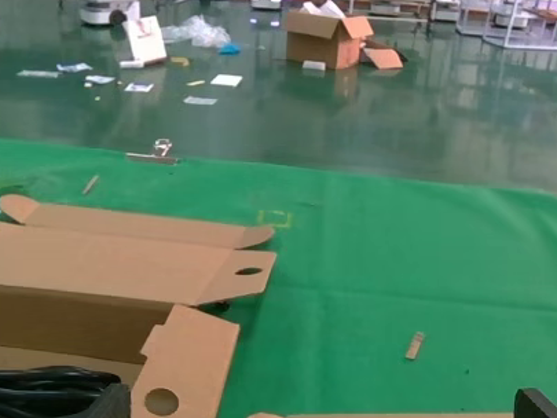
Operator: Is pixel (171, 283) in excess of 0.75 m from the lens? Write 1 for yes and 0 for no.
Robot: 0
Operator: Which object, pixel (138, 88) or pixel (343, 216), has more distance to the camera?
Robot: pixel (138, 88)
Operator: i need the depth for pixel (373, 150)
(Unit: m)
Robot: 2.78 m
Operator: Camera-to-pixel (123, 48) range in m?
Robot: 4.10 m
